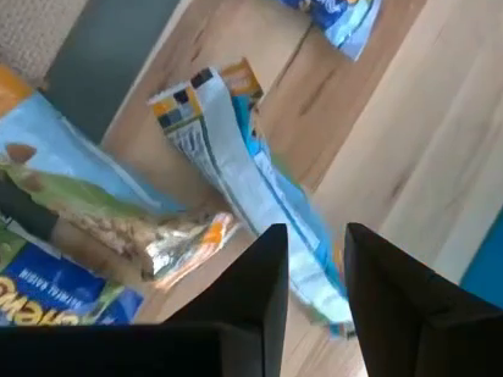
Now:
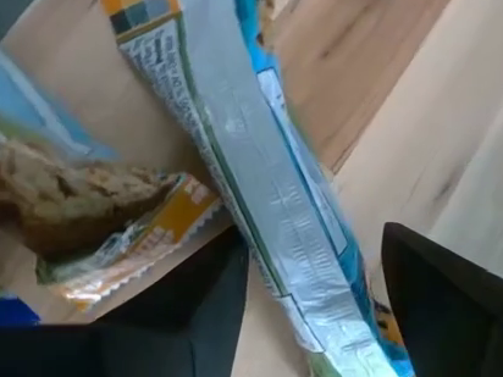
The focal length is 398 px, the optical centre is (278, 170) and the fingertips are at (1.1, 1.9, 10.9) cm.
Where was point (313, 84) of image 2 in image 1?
[295, 134]
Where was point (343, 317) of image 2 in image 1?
[320, 285]
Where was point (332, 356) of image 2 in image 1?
[318, 306]
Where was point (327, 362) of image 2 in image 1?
[316, 309]
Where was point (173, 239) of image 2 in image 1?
[214, 248]
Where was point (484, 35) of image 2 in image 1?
[425, 72]
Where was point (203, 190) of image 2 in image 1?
[228, 218]
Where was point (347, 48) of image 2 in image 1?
[319, 104]
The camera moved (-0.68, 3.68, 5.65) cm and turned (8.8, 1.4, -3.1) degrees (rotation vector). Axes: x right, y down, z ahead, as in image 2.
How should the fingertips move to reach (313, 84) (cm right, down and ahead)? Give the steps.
In image 1: (295, 134)
Lens distortion: small
Corrected for the turn = (295, 134) rotated by (-8.8, -1.4, 3.1) degrees = (285, 196)
Shift in y = 196 − 84 = 112 px
Pixels from centre = 196 − 170 = 26 px
Depth = (focal length × move down − pixels from centre × move ahead) / shift = (398 × 3.68 − 26 × 5.65) / 112 = (1464.64 − 146.9) / 112 = 1317.74 / 112 = 11.8 cm
Right of the camera = (x − centre x) × depth / focal length = (313 − 278) × 11.8 / 398 = 1.0 cm
Down from the camera = (y − centre y) × depth / focal length = (84 − 170) × 11.8 / 398 = -2.5 cm
Offset = (right, down, depth) − fingertips = (1.0, -2.5, 11.8) − (1.1, 1.9, 10.9) = (-0.1, -4.4, 0.9) cm
Between the fingers? no
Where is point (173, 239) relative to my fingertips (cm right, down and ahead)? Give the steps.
In image 1: (214, 248)
Lens distortion: small
Corrected for the turn = (214, 248) rotated by (-8.8, -1.4, 3.1) degrees = (195, 310)
Shift in y = 310 − 239 = 71 px
Pixels from centre = 310 − 170 = 140 px
Depth = (focal length × move down − pixels from centre × move ahead) / shift = (398 × 3.68 − 140 × 5.65) / 71 = (1464.64 − 791) / 71 = 673.64 / 71 = 9.5 cm
Right of the camera = (x − centre x) × depth / focal length = (173 − 278) × 9.5 / 398 = -2.5 cm
Down from the camera = (y − centre y) × depth / focal length = (239 − 170) × 9.5 / 398 = 1.6 cm
Offset = (right, down, depth) − fingertips = (-2.5, 1.6, 9.5) − (1.1, 1.9, 10.9) = (-3.6, -0.3, -1.4) cm
Between the fingers? maybe
